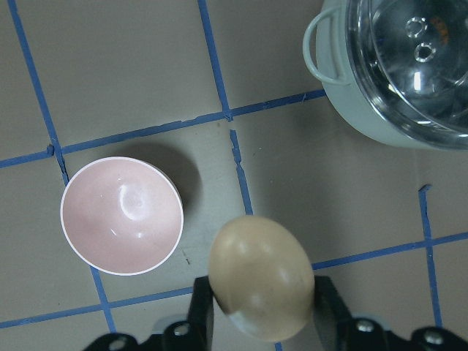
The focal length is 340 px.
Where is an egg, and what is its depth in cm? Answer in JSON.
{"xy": [260, 274], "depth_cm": 14.6}
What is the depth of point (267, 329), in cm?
14.4
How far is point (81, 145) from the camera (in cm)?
46.2
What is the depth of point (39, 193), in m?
0.47
